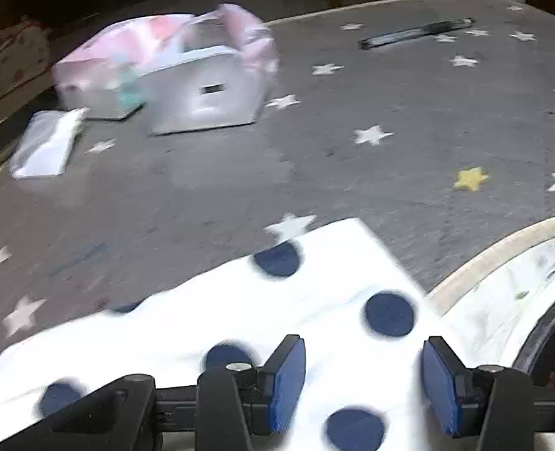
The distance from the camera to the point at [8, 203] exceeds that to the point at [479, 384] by 226 millimeters.
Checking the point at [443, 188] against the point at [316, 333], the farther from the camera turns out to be the point at [443, 188].
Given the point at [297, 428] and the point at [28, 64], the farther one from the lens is the point at [28, 64].
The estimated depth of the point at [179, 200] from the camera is 275 millimeters.
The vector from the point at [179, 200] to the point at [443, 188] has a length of 152 millimeters.
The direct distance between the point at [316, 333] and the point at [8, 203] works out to 284 millimeters.
